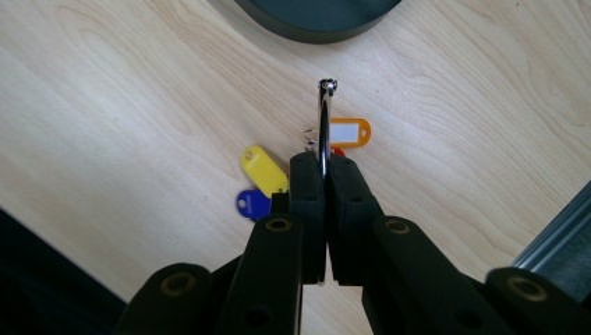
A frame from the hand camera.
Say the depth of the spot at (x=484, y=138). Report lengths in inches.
9.9 in
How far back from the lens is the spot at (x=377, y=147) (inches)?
9.6 in
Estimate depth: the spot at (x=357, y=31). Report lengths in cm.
21.7 cm
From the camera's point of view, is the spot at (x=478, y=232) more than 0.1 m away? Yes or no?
Yes
